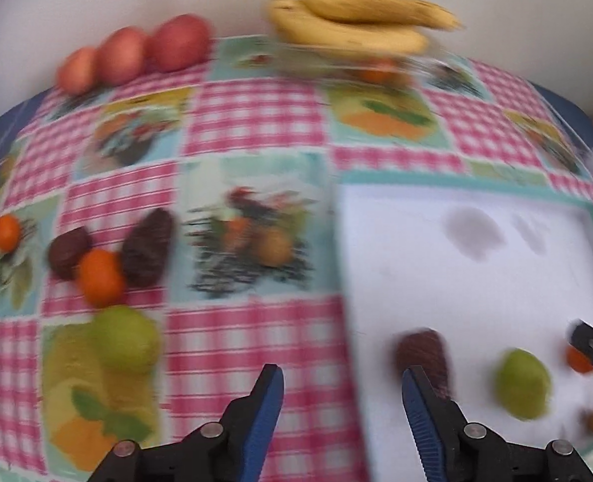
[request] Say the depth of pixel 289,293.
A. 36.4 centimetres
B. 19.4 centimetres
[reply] B
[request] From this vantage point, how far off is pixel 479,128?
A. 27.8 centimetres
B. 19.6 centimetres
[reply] A
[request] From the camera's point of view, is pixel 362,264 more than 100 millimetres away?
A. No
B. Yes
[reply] B
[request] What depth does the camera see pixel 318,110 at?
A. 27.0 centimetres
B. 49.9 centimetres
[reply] A
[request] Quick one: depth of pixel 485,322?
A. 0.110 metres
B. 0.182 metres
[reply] B
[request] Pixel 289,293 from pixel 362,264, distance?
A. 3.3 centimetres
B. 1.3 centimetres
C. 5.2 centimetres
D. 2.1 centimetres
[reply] C
